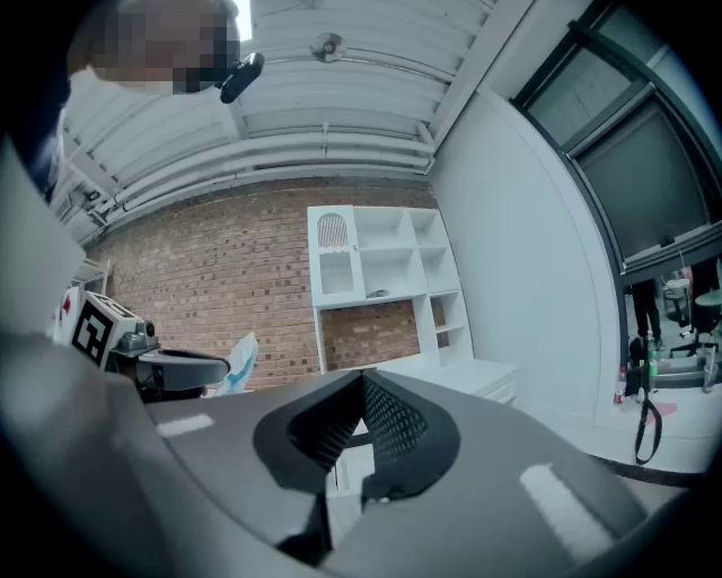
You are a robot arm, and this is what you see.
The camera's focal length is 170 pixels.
[request] Is the wad at (239, 359) nearer the camera than the spot at (498, 326) is?
[reply] Yes
[request] Depth of the spot at (494, 172) from the viewer? A rough figure will do.
[reply] Approximately 90 cm
[request] Along the viewing direction, how far away is the spot at (287, 146)? A rough figure will do.
[reply] Approximately 111 cm
[request] What is the Euclidean distance between the spot at (287, 146) and the wad at (239, 359)? A rough figure will do.
[reply] Approximately 165 cm
[request] depth of the spot at (252, 320)
A rough figure will do.
[reply] Approximately 110 cm
